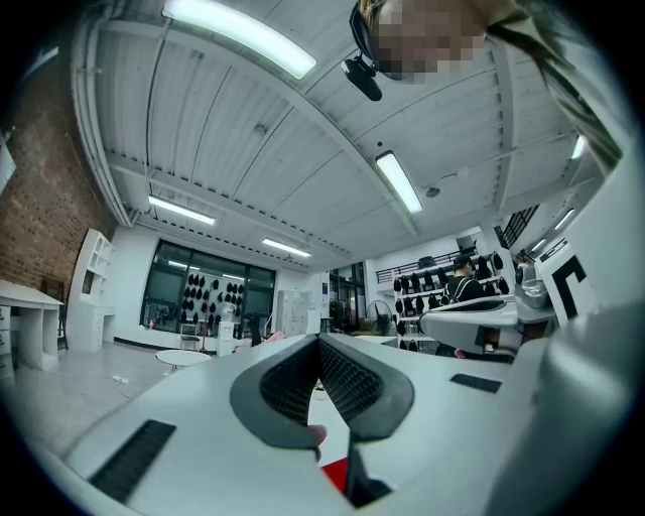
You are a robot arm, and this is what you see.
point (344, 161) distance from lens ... 1.7 metres
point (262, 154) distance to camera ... 1.6 metres
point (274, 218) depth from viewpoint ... 2.8 metres
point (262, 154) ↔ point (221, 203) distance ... 1.1 metres
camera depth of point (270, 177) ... 1.9 metres
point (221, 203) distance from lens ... 2.1 metres
